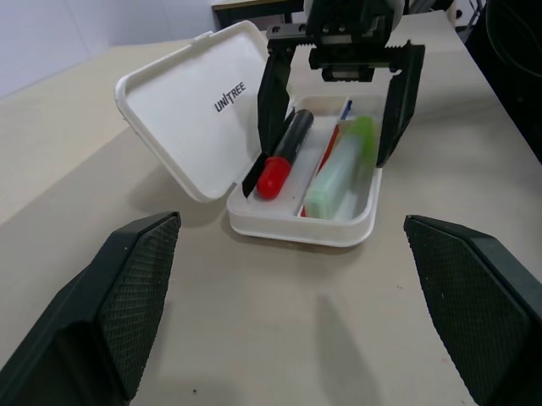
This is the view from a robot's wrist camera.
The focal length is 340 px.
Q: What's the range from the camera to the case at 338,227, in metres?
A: approx. 0.170m
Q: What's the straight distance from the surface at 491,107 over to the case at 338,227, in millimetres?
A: approx. 224mm
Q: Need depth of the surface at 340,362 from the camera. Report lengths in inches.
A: approx. 5.2in
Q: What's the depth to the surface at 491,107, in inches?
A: approx. 11.5in
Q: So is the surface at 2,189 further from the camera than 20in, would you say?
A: no
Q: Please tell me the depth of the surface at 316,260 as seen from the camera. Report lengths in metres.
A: approx. 0.180m
